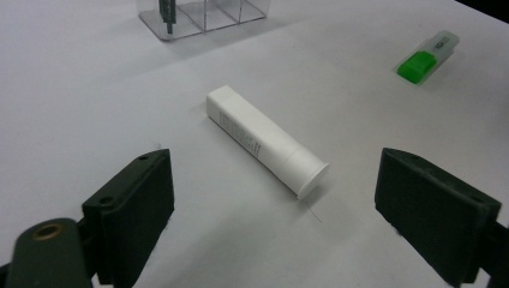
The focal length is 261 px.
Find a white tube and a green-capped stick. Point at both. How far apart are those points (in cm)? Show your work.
White tube: pixel (265, 140), depth ≈ 15.2 cm
Green-capped stick: pixel (427, 55), depth ≈ 26.2 cm
Offset in the image plane ≈ 19.2 cm
Depth offset = 26.2 - 15.2 = 11.0 cm
Total distance = √(offset in the image plane² + depth offset²) = √(19.2² + 11.0²) = 22.1 cm
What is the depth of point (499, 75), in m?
0.292
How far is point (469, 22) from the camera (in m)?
0.378
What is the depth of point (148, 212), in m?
0.074
